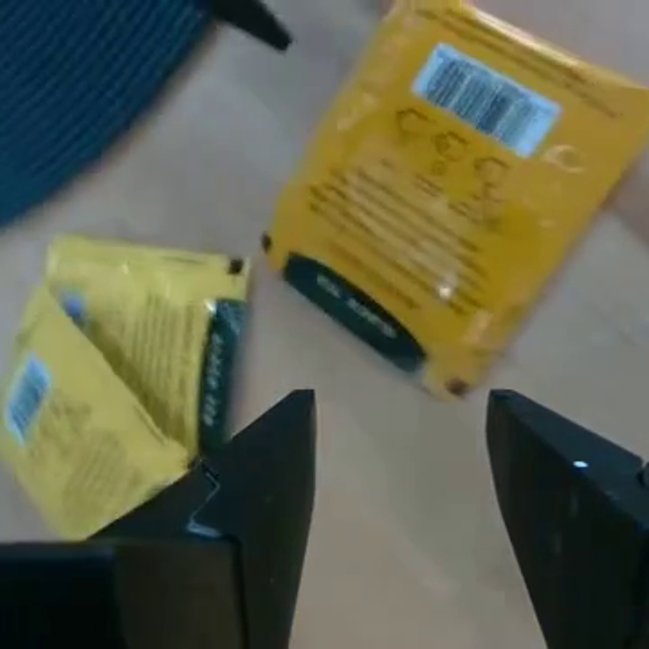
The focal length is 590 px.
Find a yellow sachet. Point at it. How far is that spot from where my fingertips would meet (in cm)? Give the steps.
Where the fingertips would meet: at (412, 422), depth ~ 10.9 cm
Yellow sachet: at (482, 134), depth ~ 12.5 cm
Forward = object depth - fingertip depth = 12.5 - 10.9 = 1.6 cm
Right of the fingertips ~ 1.6 cm
Down from the fingertips ~ -5.9 cm
Total distance = sqrt(forward**2 + right**2 + down**2) = sqrt(1.6**2 + 1.6**2 + (-5.9)**2) = 6.3 cm
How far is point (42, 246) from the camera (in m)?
0.187
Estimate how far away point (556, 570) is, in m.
0.080
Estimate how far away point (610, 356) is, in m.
0.118
